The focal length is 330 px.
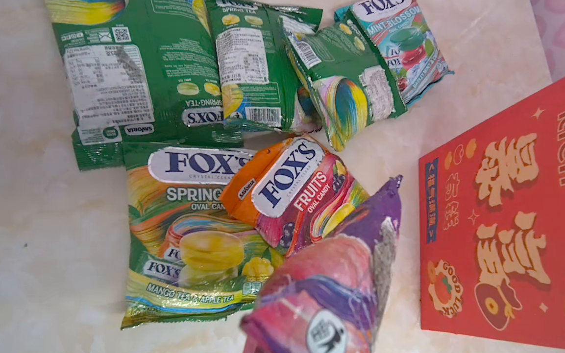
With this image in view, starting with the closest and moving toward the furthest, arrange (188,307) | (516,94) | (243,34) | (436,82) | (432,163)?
(188,307), (243,34), (432,163), (436,82), (516,94)

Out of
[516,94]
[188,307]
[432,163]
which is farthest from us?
[516,94]

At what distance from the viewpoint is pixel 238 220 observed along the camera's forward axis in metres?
0.308

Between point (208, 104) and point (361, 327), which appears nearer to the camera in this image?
point (361, 327)

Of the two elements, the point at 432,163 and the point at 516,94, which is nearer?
the point at 432,163

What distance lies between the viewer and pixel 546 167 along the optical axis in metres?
0.228

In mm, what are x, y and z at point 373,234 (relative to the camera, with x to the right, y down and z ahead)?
(33, 20, 114)

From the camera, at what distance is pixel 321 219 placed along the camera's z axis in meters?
0.318

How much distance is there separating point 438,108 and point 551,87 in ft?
0.730

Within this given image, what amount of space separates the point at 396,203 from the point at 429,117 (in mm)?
366

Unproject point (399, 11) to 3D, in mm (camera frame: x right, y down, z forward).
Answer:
(163, -210, 446)

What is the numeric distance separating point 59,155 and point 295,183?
194 millimetres

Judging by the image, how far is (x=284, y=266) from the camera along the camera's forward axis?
9.4cm

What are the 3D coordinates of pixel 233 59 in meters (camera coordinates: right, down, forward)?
(-0.044, -0.106, 0.350)

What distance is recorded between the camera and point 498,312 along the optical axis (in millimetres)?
259

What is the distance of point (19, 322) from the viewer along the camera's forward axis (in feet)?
0.902

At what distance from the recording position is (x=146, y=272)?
280mm

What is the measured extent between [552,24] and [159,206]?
81.3 cm

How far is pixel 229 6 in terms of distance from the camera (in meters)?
0.374

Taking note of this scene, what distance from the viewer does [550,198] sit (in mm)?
220

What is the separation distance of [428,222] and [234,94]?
257 millimetres

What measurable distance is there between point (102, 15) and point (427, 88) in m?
0.359

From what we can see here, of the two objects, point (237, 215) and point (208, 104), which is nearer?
point (237, 215)
